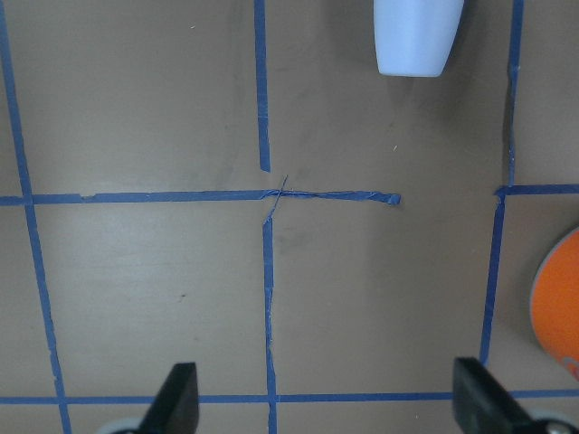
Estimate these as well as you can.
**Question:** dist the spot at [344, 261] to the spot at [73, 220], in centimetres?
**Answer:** 28.4 cm

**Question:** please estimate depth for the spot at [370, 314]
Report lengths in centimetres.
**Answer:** 45.5 cm

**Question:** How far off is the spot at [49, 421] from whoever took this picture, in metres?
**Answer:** 0.493 m

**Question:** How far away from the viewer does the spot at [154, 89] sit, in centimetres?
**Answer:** 40.1 cm

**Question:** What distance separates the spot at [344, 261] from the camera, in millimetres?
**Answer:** 441 mm

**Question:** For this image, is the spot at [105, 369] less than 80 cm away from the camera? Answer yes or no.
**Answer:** yes

